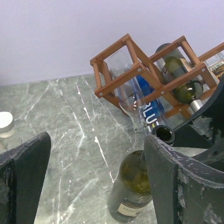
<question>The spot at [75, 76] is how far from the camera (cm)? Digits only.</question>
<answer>73.7</answer>
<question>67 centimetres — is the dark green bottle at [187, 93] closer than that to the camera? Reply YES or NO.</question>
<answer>YES</answer>
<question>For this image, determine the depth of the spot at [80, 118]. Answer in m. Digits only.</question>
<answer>0.611</answer>
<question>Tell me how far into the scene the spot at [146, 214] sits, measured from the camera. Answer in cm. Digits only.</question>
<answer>45.6</answer>
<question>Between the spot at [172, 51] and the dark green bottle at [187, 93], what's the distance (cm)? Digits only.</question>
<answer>14.2</answer>
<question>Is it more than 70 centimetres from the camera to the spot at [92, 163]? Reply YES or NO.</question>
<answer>NO</answer>
